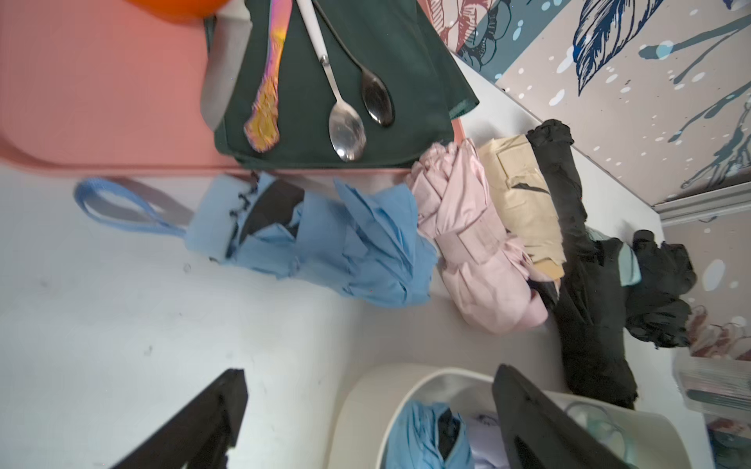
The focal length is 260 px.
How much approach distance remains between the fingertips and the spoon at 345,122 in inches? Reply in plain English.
About 7.8 inches along the axis.
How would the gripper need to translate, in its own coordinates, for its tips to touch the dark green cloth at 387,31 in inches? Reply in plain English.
0.7 inches to the right, 5.5 inches up and 11.4 inches forward in the gripper frame.
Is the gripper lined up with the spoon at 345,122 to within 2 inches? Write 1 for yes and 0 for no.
0
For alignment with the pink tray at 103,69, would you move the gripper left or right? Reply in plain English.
Should be left.
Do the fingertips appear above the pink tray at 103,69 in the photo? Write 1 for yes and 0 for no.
0.
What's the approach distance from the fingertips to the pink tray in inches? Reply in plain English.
About 5.5 inches, forward only.
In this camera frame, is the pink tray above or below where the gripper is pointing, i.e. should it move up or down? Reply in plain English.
Move up in the image.
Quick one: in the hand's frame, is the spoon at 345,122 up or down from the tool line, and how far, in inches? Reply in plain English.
The up/down move of the end effector in its own frame that lines it up with the spoon at 345,122 is 2.4 inches up.
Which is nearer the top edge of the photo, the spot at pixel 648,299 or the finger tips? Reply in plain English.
The spot at pixel 648,299 is closer to the top edge than the finger tips.
